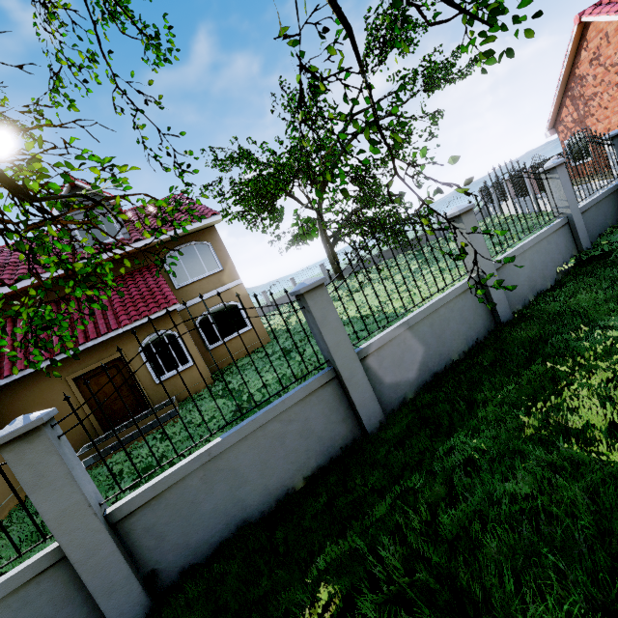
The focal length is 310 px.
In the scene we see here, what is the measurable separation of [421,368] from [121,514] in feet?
15.5

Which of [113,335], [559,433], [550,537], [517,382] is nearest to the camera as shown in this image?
[550,537]

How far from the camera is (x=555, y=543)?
2.26 metres

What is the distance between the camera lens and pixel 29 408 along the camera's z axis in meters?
9.49

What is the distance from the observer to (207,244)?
14.0 metres

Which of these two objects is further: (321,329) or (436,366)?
(436,366)

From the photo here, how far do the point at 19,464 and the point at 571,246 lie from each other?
1089 cm

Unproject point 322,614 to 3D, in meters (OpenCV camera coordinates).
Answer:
(0.12, 2.71, 2.74)

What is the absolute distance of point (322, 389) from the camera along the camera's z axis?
4.65m

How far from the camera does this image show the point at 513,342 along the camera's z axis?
17.7ft

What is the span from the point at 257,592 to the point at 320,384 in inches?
94.5

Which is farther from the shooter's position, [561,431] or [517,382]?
[517,382]

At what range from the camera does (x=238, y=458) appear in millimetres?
4094

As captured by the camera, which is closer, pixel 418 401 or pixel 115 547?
pixel 115 547

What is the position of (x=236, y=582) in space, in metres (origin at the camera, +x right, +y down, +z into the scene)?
(-0.77, 2.91, 3.28)

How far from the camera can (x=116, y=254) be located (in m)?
4.39

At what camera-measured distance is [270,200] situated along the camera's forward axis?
2759 cm

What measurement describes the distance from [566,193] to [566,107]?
41.3 ft

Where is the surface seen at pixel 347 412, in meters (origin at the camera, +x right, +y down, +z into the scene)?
(0.59, 1.61, 4.80)

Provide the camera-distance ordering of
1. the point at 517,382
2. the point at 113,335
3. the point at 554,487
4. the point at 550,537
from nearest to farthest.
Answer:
the point at 550,537 → the point at 554,487 → the point at 517,382 → the point at 113,335

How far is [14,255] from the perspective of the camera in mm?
12969

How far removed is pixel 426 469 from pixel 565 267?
648cm

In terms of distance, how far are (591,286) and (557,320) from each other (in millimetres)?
1494
